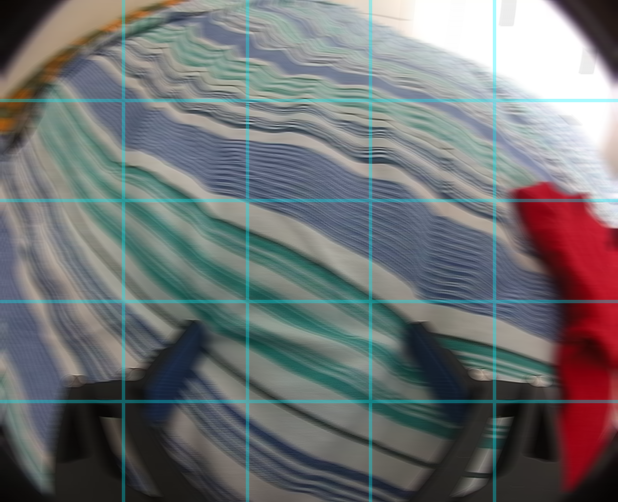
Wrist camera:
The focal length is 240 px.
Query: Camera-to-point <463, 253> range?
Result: ~4.3 inches
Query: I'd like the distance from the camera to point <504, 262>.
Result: ~4.1 inches
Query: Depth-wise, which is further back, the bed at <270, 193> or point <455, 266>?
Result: the bed at <270, 193>
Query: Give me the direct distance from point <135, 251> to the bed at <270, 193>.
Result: ~3.3 inches
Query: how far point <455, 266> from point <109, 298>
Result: ~7.1 inches
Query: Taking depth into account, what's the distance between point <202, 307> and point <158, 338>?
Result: ~1.0 inches
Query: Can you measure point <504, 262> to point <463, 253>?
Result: ~1.3 inches
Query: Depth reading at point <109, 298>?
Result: ~3.5 inches
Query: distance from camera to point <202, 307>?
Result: ~3.8 inches
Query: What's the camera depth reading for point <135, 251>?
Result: ~4.2 inches
